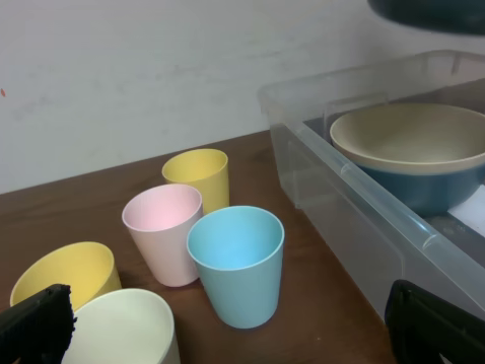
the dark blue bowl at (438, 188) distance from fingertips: 12.1 inches
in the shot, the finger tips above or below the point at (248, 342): above
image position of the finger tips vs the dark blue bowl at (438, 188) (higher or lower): lower
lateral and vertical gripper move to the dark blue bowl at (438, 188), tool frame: right by 8.3 inches, down by 2.8 inches
